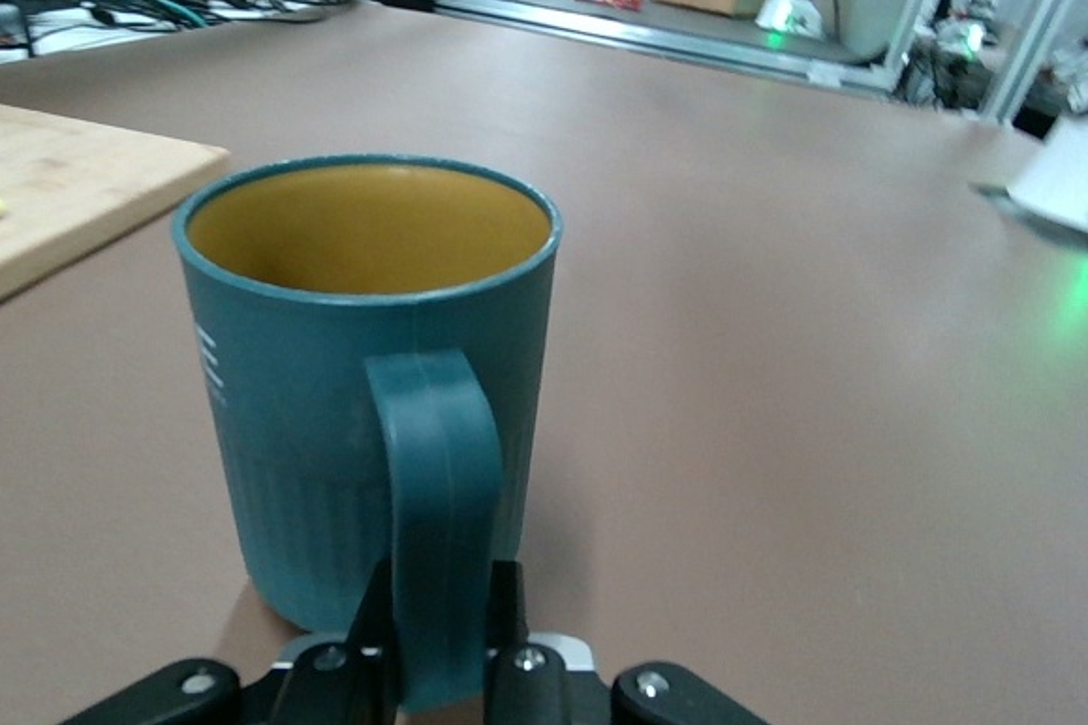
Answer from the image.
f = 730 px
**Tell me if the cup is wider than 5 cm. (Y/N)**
Y

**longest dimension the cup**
11.2 cm

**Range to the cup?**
12.2 cm

